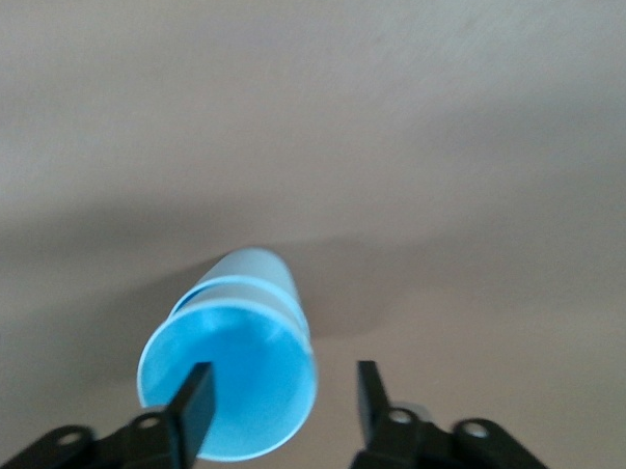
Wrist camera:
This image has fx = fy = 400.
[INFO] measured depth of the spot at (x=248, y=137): 263 mm.
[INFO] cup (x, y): (x=239, y=343)
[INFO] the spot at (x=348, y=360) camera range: 312 mm.
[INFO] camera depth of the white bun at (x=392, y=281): No white bun visible.
